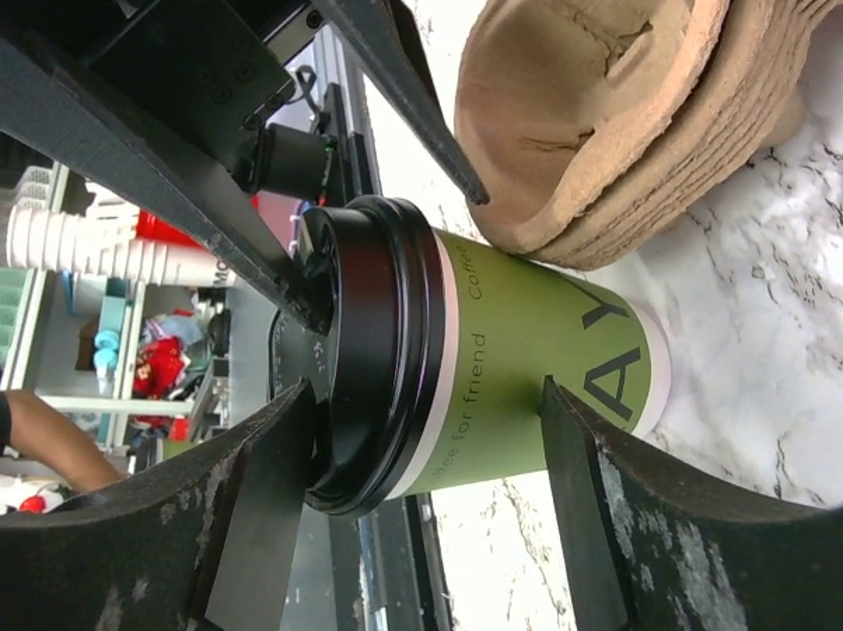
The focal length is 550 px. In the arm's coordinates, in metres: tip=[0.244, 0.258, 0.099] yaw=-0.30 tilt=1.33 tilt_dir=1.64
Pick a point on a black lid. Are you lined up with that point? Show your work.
Black lid: at (377, 353)
Where the gripper would land if lowered vertically: (646, 414)
Error right in the picture ≈ 0.015 m (as if seen from straight overhead; perspective puts the point's pixel left of the landing spot)
Error up in the picture ≈ 0.007 m
Picture right, in the arm's axes = (cos(yaw), sin(yaw)) = (cos(-0.30), sin(-0.30)) = (0.955, -0.296)
Picture up, in the arm's axes = (-sin(yaw), cos(yaw)) = (0.296, 0.955)
Move = error right · picture right + error up · picture up = 0.015 · (0.955, -0.296) + 0.007 · (0.296, 0.955) = (0.016, 0.002) m
Goal = tip + move = (0.244, 0.258) + (0.016, 0.002) = (0.260, 0.260) m
Length of the move = √(0.016² + 0.002²) = 0.016 m
Lined up (within 0.02 m)? 0.016 < 0.02, so yes
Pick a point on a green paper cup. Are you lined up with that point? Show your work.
Green paper cup: at (539, 343)
Where the gripper would land if lowered vertically: (646, 414)
Error right in the picture ≈ 0.018 m (as if seen from straight overhead; perspective puts the point's pixel left of the landing spot)
Error up in the picture ≈ 0.014 m
Picture right, in the arm's axes = (cos(yaw), sin(yaw)) = (cos(-0.30), sin(-0.30)) = (0.955, -0.296)
Picture up, in the arm's axes = (-sin(yaw), cos(yaw)) = (0.296, 0.955)
Move = error right · picture right + error up · picture up = 0.018 · (0.955, -0.296) + 0.014 · (0.296, 0.955) = (0.021, 0.008) m
Goal = tip + move = (0.244, 0.258) + (0.021, 0.008) = (0.265, 0.266) m
Length of the move = √(0.021² + 0.008²) = 0.022 m
Lined up (within 0.02 m)? 0.022 ≥ 0.02, so no
